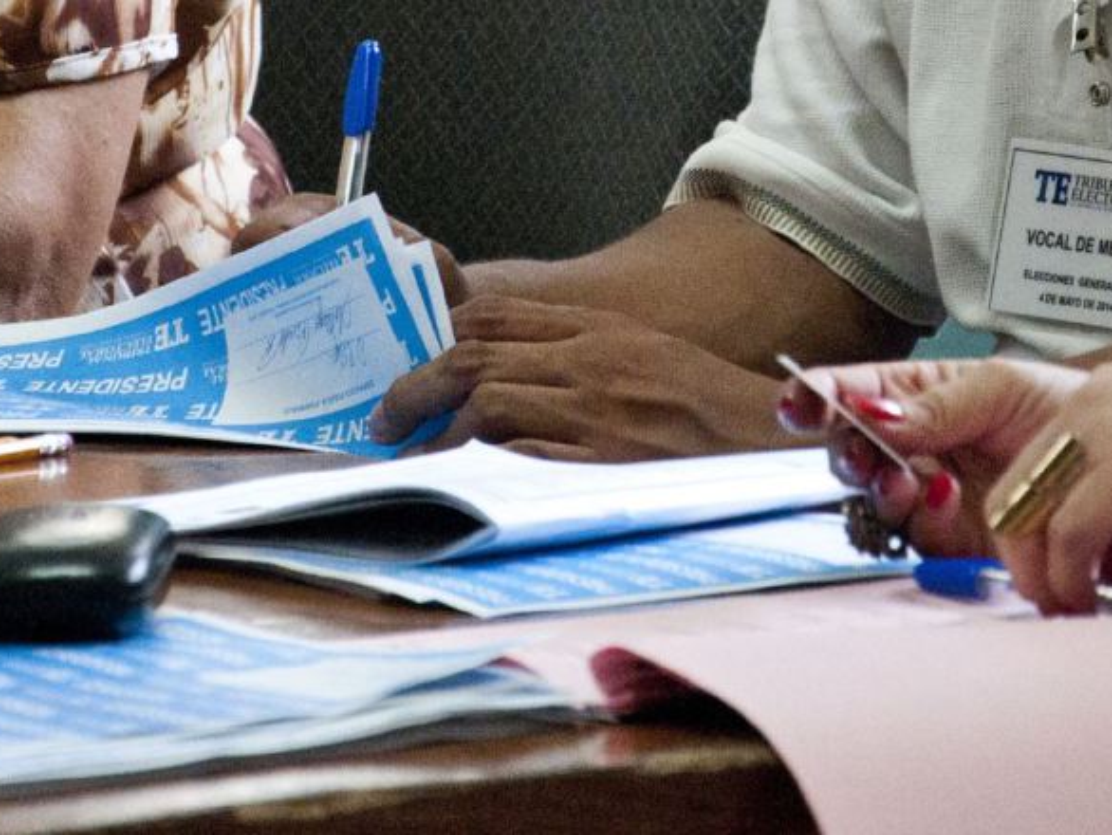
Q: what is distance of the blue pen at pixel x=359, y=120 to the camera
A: It's 189 centimetres away.
